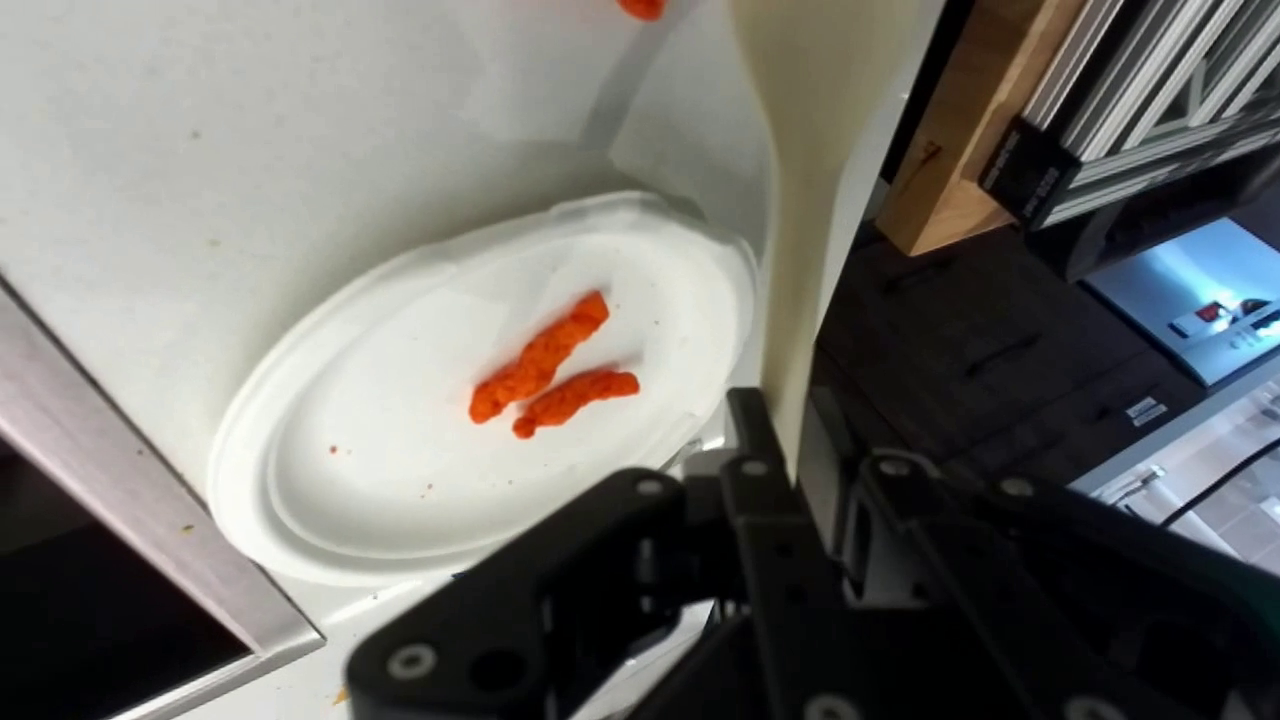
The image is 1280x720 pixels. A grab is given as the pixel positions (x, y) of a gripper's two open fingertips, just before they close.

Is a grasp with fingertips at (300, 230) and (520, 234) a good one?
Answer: No

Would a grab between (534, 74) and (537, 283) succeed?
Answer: Yes

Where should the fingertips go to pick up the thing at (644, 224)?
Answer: [[444, 117], [460, 311]]

